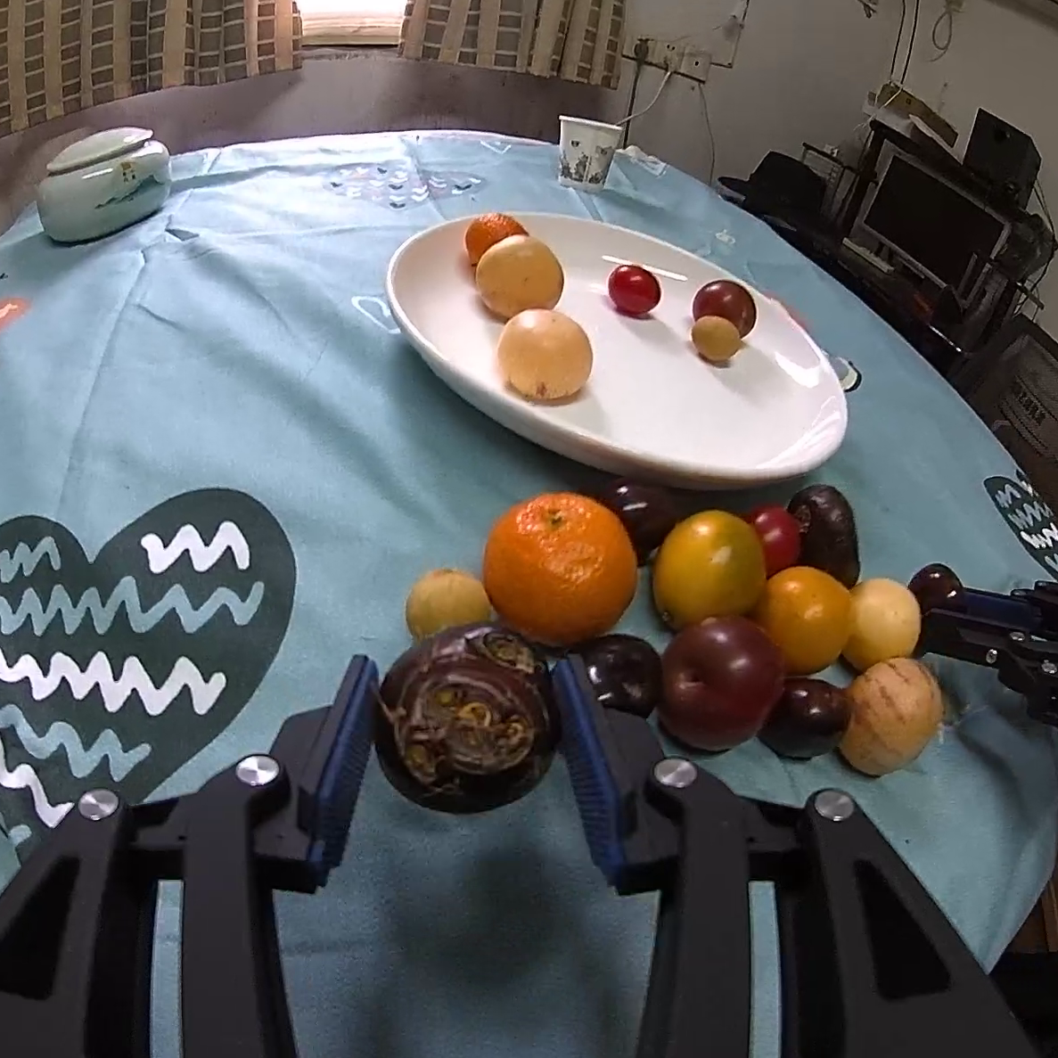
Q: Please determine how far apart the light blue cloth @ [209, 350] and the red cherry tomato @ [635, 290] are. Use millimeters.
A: 242
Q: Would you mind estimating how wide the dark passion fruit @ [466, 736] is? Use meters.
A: 0.04
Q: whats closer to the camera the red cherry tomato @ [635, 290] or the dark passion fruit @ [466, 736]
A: dark passion fruit
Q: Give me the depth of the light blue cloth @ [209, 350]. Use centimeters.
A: 25
